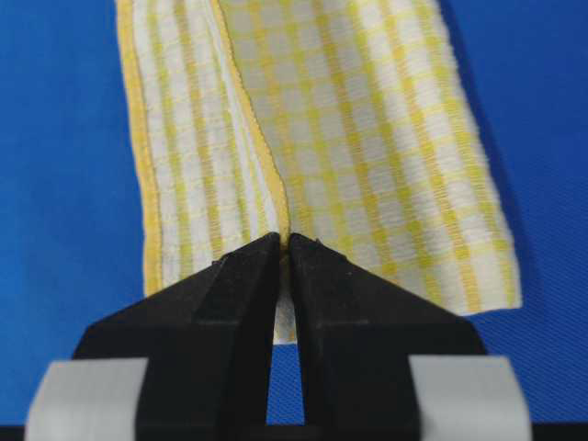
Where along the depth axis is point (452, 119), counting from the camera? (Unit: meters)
Roughly 0.222 m from the viewpoint.
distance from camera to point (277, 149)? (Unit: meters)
Looks like 0.237 m.
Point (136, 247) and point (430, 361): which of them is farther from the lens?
Point (136, 247), by depth.
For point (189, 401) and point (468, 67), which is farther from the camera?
It's point (468, 67).
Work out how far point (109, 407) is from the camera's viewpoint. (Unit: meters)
Around 0.068 m.
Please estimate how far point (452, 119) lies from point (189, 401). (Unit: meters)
Somewhere around 0.180 m.
